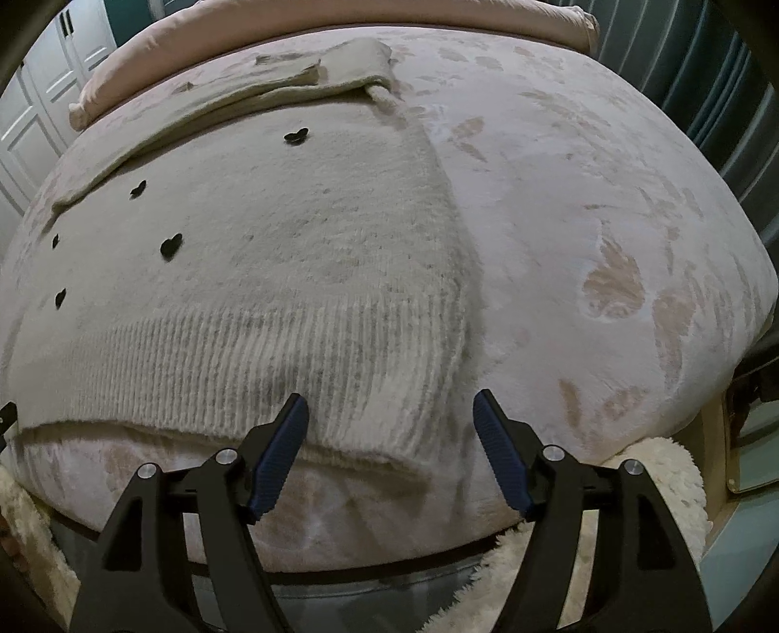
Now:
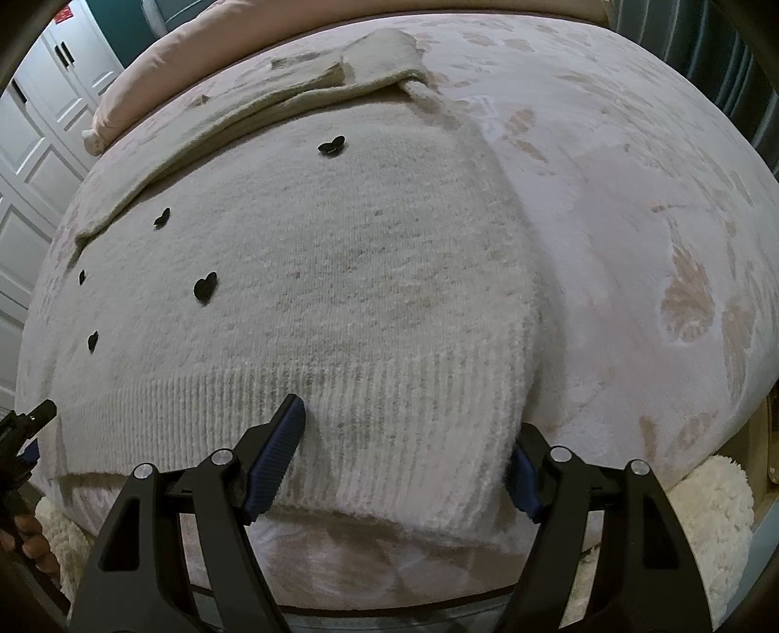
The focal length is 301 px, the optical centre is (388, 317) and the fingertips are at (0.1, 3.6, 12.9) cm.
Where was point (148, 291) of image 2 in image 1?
[120, 250]
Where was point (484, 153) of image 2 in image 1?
[425, 149]
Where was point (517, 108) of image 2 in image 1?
[468, 117]
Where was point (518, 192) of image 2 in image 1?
[450, 182]
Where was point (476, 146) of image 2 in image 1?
[419, 144]
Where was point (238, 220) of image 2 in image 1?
[209, 191]
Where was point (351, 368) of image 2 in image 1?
[286, 313]
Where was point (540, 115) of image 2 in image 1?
[489, 124]
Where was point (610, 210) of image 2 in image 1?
[539, 204]
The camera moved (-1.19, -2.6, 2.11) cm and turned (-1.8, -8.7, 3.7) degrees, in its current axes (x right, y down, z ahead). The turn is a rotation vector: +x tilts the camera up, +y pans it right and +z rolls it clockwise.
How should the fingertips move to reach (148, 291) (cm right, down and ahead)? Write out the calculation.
In image 1: (120, 250)
Lens distortion: too large to triangulate
Estimated depth ~ 16.5 cm
Right of the camera ~ -17.4 cm
Down from the camera ~ -1.9 cm
Offset = (right, down, depth) - fingertips = (-17.4, -1.9, 16.5) - (0.1, 3.6, 12.9) = (-17.5, -5.5, 3.6) cm
Between the fingers? no
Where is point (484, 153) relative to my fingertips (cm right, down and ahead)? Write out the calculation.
In image 1: (425, 149)
Lens distortion: large, but it has little effect on this depth
Corrected for the turn = (425, 149) rotated by (1.8, 8.7, -3.7) degrees = (462, 128)
Disparity in y = 128 - 153 = -25 px
Pixels from centre = 128 - 317 = -189 px
Depth = (focal length * move down - pixels from centre * move ahead) / disparity = (301 * (-2.6) - (-189) * 2.11) / (-25) = (-782.6 - (-398.79)) / (-25) = -383.81 / (-25) = 15.4 cm
Right of the camera ~ 5.7 cm
Down from the camera ~ -9.8 cm
Offset = (right, down, depth) - fingertips = (5.7, -9.8, 15.4) - (0.1, 3.6, 12.9) = (5.6, -13.4, 2.5) cm
Between the fingers? no
